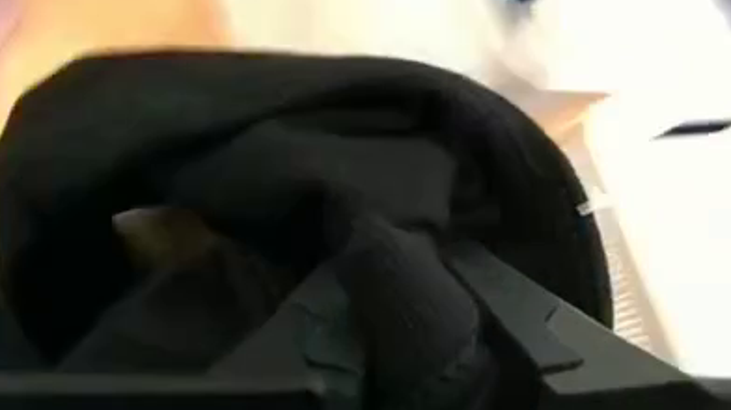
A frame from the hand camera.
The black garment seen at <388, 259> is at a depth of 7.4 centimeters.
